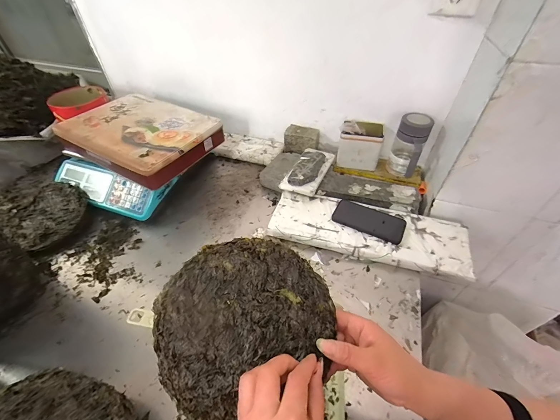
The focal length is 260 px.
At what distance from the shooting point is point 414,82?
69.7 centimetres

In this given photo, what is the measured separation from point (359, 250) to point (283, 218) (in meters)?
0.20

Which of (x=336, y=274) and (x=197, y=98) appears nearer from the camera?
(x=336, y=274)

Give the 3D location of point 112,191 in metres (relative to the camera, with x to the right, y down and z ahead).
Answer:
(-0.455, -0.050, 0.711)

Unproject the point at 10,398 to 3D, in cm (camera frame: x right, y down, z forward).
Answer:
(-34.5, 24.1, 33.5)

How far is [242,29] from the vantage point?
0.75 meters

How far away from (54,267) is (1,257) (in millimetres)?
126

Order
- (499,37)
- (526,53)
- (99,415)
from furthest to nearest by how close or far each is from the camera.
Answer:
1. (499,37)
2. (526,53)
3. (99,415)

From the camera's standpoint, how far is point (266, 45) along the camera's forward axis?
75.1 centimetres

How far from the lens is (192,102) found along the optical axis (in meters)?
0.97

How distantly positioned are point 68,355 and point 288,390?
0.47 metres

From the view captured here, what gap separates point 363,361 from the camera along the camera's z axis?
268 mm

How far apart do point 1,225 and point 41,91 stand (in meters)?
0.54

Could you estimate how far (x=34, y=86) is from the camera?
0.89m

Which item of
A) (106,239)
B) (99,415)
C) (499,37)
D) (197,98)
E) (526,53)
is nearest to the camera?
(99,415)

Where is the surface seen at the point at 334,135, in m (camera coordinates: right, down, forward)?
(0.179, -0.245, 0.855)

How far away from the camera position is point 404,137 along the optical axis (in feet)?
2.30

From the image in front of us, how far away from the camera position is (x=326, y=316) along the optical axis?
0.969ft

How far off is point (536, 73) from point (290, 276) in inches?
21.18

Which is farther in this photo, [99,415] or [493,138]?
[493,138]

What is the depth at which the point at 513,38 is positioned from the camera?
1.458 feet

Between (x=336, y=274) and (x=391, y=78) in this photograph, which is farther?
(x=391, y=78)

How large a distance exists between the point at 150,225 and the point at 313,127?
578 millimetres
